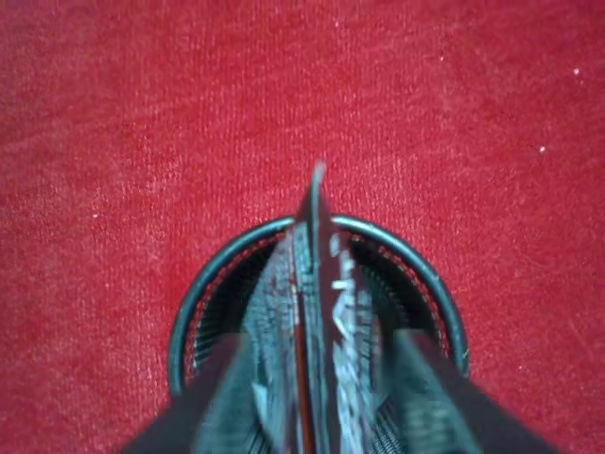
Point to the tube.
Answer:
(317,313)

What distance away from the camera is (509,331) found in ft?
0.862

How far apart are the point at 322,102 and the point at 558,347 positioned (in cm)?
15.6

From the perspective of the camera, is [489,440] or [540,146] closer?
[489,440]

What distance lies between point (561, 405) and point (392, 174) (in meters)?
0.128

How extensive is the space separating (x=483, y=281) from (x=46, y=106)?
0.223 m

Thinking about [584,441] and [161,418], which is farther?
[584,441]

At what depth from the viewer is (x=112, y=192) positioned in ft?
0.903

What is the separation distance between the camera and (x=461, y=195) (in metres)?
0.271

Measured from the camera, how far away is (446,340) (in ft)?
0.563

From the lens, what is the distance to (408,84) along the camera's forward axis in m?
0.278

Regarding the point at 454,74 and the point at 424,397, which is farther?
the point at 454,74

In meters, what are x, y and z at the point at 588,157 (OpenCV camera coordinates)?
(0.132, -0.033, 0.271)

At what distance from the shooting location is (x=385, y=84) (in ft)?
0.913

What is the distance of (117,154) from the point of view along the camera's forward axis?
0.277 meters

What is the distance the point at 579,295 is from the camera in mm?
264

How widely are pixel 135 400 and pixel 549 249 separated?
0.660 ft

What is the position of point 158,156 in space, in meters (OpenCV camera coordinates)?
(-0.070, -0.034, 0.277)
